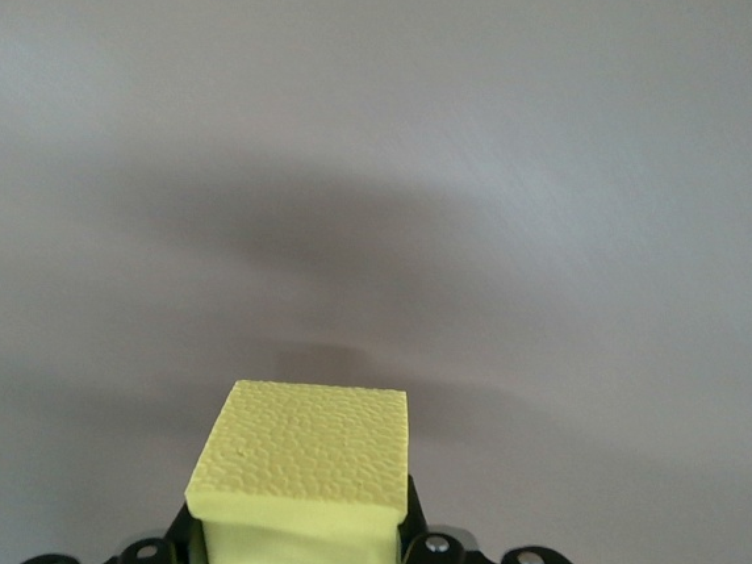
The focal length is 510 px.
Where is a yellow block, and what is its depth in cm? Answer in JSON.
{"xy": [299, 488], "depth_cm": 12.6}
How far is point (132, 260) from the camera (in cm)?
23.3
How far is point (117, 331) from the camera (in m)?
0.242
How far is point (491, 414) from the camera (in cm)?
22.5
